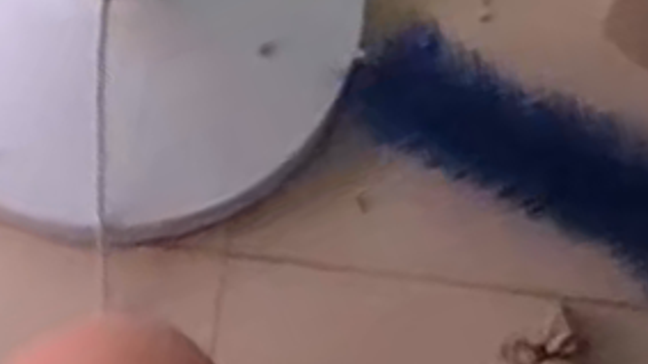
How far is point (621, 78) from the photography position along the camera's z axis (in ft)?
3.660

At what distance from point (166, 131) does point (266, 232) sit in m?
0.098

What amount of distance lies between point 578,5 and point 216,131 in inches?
11.58

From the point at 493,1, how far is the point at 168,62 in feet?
0.862

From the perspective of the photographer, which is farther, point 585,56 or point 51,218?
point 585,56

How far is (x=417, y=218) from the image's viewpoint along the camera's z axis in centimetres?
103.1

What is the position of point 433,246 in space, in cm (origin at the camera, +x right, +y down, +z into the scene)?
(7.5, 4.4, 103.4)

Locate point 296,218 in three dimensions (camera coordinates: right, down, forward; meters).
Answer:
(-0.019, 0.025, 1.017)

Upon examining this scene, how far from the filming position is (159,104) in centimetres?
98.9

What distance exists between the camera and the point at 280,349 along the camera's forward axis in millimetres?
988

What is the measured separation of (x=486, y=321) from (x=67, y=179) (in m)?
0.290

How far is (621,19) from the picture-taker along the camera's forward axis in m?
1.093

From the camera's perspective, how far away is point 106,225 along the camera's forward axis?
0.970 m

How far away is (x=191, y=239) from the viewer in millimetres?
1003

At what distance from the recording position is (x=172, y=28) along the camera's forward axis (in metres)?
0.999

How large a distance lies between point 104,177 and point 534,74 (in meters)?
0.343

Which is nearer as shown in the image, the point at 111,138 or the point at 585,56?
the point at 111,138

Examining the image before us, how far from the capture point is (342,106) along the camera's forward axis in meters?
1.012

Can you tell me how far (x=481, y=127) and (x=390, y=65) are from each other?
0.077 metres

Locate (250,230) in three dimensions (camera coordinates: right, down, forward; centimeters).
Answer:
(-5.0, 3.3, 101.2)

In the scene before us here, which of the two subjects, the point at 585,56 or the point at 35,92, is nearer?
the point at 35,92
